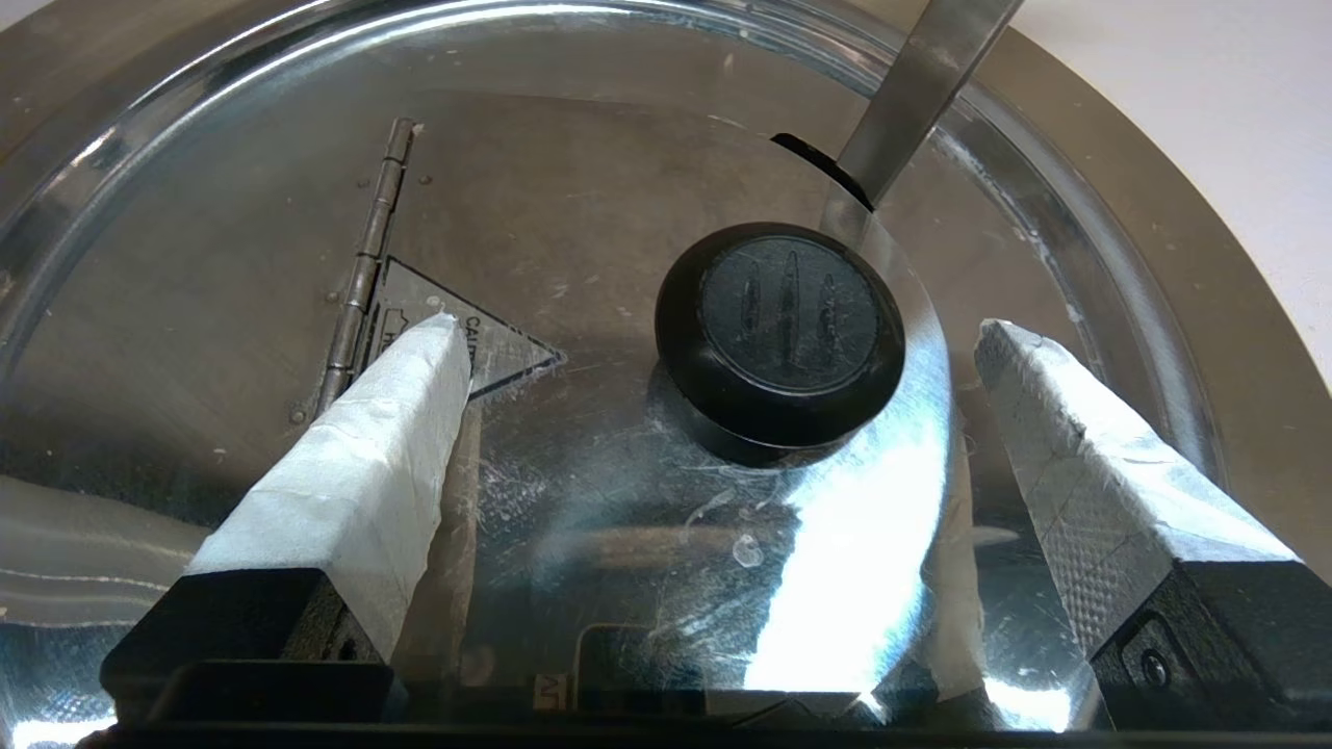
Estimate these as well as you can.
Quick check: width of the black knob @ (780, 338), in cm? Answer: Probably around 4.3 cm.
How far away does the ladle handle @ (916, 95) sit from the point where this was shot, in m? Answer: Roughly 0.144 m from the viewpoint.
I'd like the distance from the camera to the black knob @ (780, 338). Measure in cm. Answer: I'd estimate 11.8 cm.
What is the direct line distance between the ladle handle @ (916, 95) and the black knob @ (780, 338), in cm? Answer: Straight line: 6.9 cm.
